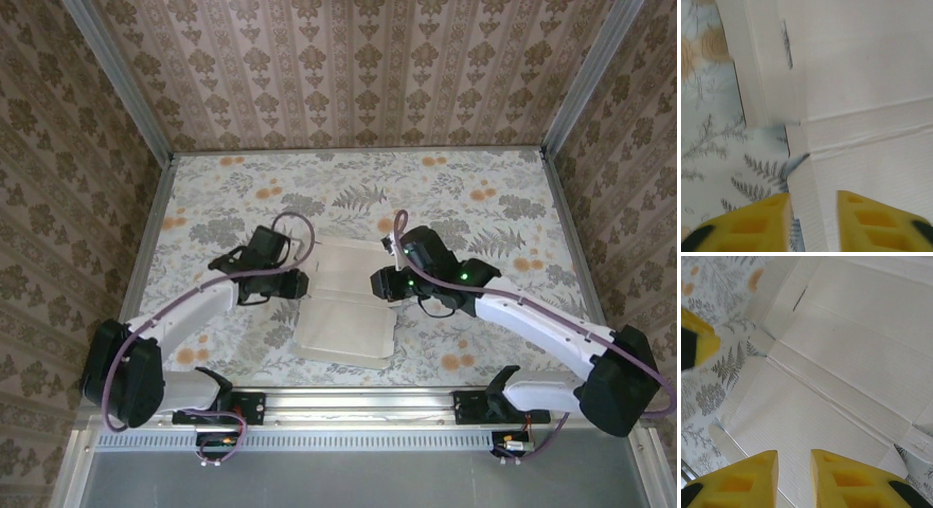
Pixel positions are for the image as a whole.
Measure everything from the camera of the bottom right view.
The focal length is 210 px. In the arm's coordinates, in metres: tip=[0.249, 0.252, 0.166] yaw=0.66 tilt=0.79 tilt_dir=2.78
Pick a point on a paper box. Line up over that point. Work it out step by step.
Paper box: at (843, 358)
Spot straight below the gripper: (858, 438)
Gap right in the picture: about -0.010 m
Gap up in the picture: about 0.091 m
Picture right, in the arm's axes = (cos(yaw), sin(yaw)) = (cos(0.66), sin(0.66)) = (0.790, 0.613)
Picture up, in the arm's axes = (-sin(yaw), cos(yaw)) = (-0.613, 0.790)
Move = gap right * picture right + gap up * picture up = -0.010 * (0.790, 0.613) + 0.091 * (-0.613, 0.790) = (-0.064, 0.066) m
Target = tip + move = (0.249, 0.252) + (-0.064, 0.066) = (0.185, 0.318) m
Length of the move = sqrt((-0.064)^2 + 0.066^2) = 0.092 m
Lined up to begin with (within 0.02 m)? 0.092 >= 0.02, so no
